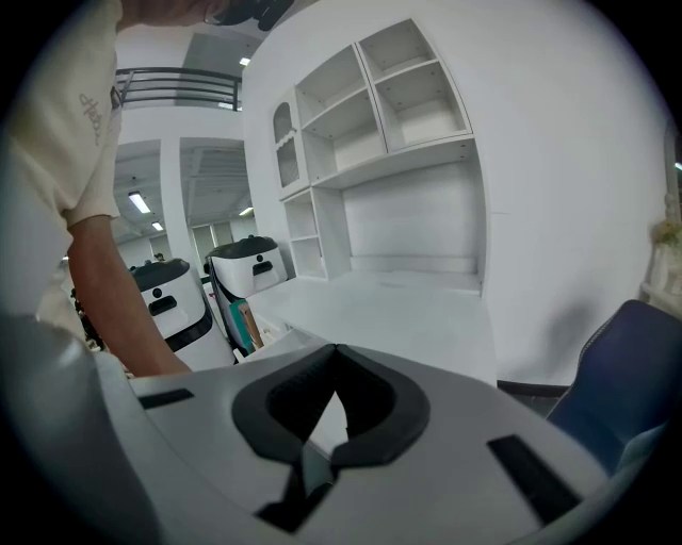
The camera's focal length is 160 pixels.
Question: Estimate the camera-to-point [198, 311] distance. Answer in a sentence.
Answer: The range from the camera to point [198, 311] is 81.0 centimetres.

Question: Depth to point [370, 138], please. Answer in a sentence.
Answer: Point [370, 138] appears at a camera distance of 72.5 centimetres.

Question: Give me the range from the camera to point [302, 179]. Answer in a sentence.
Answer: In this image, the depth of point [302, 179] is roughly 77.2 centimetres.

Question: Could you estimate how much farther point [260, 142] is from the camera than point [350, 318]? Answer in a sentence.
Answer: How much farther point [260, 142] is than point [350, 318] from the camera: 84.5 centimetres.

